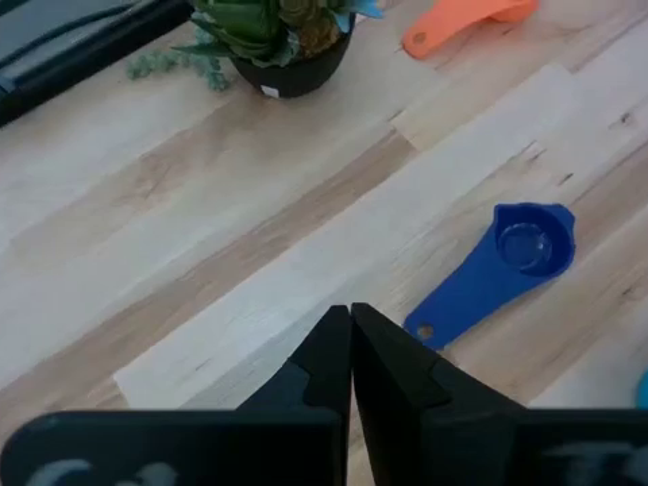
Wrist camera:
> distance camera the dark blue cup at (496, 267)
28.6cm.
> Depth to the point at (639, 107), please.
35.8cm.
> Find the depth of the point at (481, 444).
4.3cm.
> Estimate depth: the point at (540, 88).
36.4cm.
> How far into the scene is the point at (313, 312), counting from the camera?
29.7cm.
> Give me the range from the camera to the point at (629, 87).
36.5cm.
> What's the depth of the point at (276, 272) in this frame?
30.7cm.
